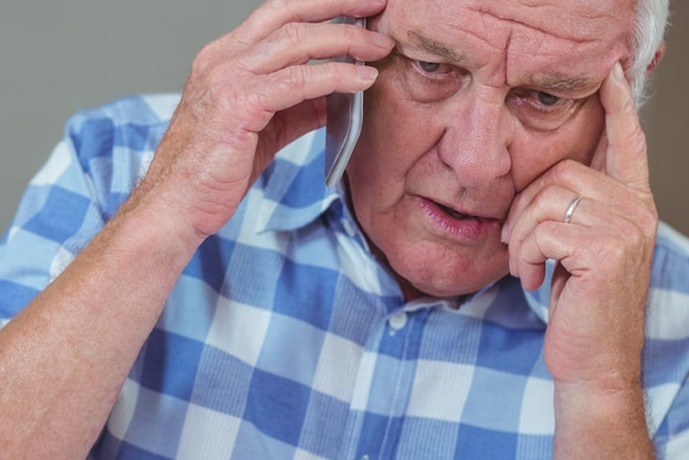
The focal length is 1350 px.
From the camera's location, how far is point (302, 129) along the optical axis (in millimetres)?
1268

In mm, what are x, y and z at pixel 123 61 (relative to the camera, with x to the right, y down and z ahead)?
(-560, -430, 3407)

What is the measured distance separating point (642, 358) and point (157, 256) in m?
0.53

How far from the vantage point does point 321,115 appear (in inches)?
50.0

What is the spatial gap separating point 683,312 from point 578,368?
9.5 inches

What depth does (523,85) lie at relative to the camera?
1210mm

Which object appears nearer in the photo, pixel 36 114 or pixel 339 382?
pixel 339 382

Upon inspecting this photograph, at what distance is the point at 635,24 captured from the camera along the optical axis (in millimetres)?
1241

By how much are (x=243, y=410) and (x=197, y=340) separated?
0.27 ft

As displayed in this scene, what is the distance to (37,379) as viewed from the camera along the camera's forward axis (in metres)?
1.14

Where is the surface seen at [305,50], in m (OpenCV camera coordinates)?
(-0.03, -0.15, 1.14)

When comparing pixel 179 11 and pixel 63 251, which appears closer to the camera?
pixel 63 251

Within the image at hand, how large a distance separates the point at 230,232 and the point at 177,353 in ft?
0.44

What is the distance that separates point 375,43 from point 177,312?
0.34m

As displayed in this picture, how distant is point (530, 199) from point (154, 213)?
0.35m

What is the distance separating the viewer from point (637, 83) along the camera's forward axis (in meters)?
1.31

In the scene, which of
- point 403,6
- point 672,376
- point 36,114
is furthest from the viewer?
point 36,114

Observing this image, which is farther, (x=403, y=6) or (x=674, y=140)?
(x=674, y=140)

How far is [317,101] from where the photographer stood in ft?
4.17

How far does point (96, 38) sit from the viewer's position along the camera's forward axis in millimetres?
3390

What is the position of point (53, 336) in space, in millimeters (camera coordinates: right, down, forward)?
(-247, 91, 1142)

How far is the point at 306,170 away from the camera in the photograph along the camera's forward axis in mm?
1397

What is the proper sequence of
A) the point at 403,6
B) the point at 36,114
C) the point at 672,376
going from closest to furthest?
1. the point at 403,6
2. the point at 672,376
3. the point at 36,114
